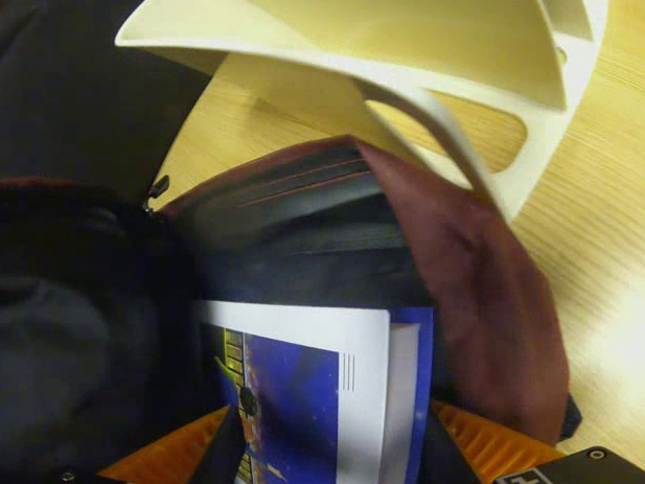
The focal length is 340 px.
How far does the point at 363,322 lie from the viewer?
0.316ft

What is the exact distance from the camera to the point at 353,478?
89mm

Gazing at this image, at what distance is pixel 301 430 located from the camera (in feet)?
0.366

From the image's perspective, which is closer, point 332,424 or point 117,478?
point 117,478

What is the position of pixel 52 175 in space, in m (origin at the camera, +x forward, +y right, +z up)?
(0.330, -0.353, 0.112)

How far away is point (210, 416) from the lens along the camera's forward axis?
4.74 inches

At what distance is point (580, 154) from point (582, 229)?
0.049 metres

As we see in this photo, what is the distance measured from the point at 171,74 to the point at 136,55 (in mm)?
71

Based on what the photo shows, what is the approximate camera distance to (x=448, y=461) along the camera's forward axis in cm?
7.8

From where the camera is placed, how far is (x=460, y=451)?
80 mm

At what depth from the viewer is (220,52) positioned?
0.354 ft

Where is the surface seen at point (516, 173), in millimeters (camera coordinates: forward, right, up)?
(165, 110, 47)

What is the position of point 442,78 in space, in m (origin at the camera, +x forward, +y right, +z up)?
(0.204, 0.086, 0.135)

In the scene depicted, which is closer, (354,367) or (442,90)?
(354,367)

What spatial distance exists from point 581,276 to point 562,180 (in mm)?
60

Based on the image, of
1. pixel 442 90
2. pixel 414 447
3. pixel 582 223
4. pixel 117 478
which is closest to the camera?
pixel 117 478

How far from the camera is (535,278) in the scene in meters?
0.122

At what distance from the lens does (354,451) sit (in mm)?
91

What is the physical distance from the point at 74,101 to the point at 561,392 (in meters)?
0.534

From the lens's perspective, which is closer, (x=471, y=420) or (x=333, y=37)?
(x=471, y=420)

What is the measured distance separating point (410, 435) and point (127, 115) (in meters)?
0.494

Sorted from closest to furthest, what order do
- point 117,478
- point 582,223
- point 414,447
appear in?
1. point 117,478
2. point 414,447
3. point 582,223
